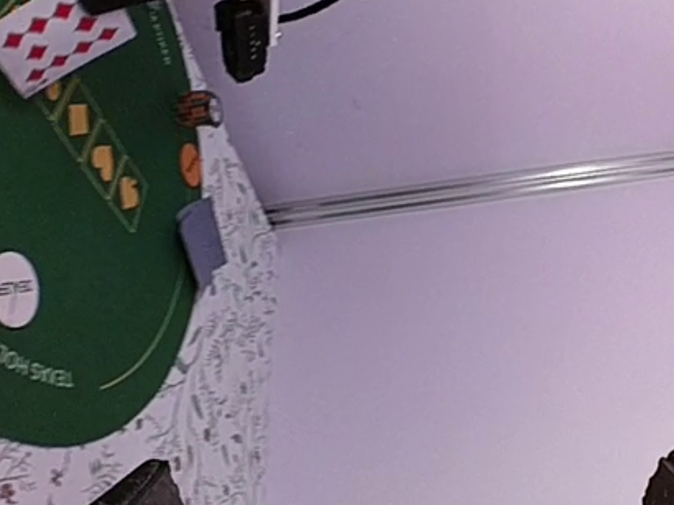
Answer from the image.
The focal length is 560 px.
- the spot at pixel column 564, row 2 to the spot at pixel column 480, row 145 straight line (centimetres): 26.6
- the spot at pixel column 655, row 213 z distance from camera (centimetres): 79.4
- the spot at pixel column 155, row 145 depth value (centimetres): 53.3
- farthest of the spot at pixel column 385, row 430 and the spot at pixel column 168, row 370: spot at pixel column 385, row 430
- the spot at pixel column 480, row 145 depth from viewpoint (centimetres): 83.4
